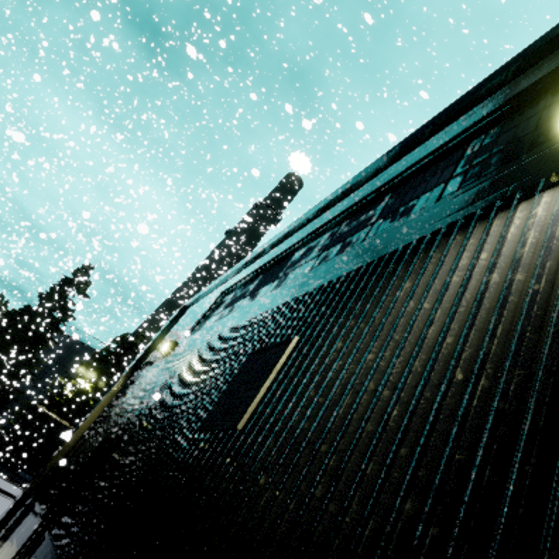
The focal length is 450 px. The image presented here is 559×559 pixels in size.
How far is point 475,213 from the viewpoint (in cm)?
313

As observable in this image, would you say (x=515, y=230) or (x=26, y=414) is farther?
(x=26, y=414)

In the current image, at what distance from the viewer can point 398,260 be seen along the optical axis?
364cm

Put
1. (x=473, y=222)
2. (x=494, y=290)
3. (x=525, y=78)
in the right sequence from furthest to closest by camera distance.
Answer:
(x=525, y=78)
(x=473, y=222)
(x=494, y=290)

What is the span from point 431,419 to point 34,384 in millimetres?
56194

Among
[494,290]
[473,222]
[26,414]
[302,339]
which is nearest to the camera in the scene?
[494,290]

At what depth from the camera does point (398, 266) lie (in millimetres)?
3554

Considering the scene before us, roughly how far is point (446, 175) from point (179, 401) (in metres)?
4.40

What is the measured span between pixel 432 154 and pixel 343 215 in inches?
71.6

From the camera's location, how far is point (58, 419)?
3889cm

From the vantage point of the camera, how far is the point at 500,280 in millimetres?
2301

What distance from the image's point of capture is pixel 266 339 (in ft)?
16.6

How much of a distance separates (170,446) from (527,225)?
4.21m

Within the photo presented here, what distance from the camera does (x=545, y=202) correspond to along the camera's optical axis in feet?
8.17

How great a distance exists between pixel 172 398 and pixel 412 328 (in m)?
4.83

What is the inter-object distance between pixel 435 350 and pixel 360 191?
4840 mm

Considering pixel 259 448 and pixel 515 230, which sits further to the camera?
pixel 259 448

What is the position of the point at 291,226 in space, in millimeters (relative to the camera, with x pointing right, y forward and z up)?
(281, 8782, 1006)

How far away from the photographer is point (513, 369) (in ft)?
5.83

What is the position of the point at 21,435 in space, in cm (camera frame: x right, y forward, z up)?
(-1983, 3747, -1229)

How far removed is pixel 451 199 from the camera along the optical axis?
12.1 ft

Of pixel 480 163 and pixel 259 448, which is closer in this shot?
pixel 259 448

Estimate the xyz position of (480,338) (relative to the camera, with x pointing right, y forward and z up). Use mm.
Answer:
(987, 2090, -286)
